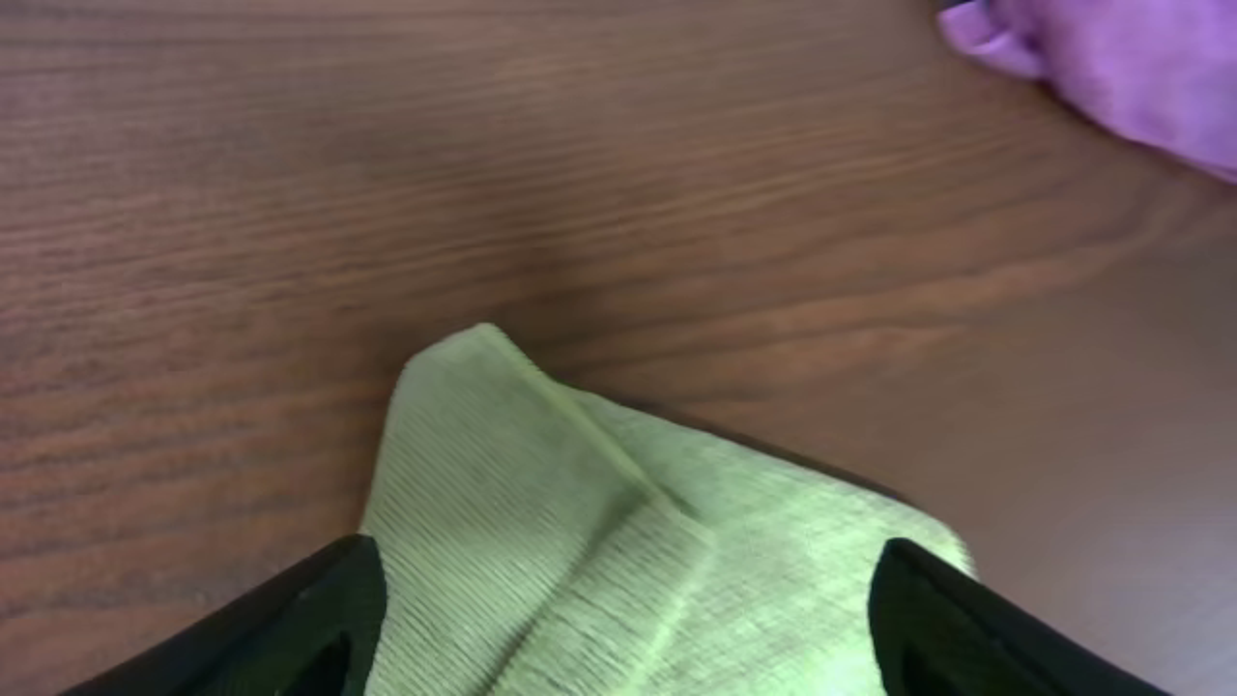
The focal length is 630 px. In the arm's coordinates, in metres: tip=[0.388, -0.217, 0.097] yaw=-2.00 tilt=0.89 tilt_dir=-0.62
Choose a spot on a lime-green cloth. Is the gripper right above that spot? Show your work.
Lime-green cloth: at (621, 559)
Spot straight below the gripper: (544, 594)
Offset right in the image ~ 0.022 m
Offset up in the image ~ 0.010 m
Image right, in the arm's axes = (cos(yaw), sin(yaw)) = (cos(-2.00), sin(-2.00)) = (-0.416, -0.909)
Image up, in the arm's axes = (-sin(yaw), cos(yaw)) = (0.909, -0.416)
Move = offset right * image right + offset up * image up = 0.022 * (-0.416, -0.909) + 0.010 * (0.909, -0.416) = (0.000, -0.024) m
Goal = tip + move = (0.388, -0.217) + (0.000, -0.024) = (0.388, -0.241) m
Distance to move = sqrt(0.000**2 + (-0.024)**2) = 0.024 m
Lined up (within 0.02 m)? 0.024 >= 0.02, so no
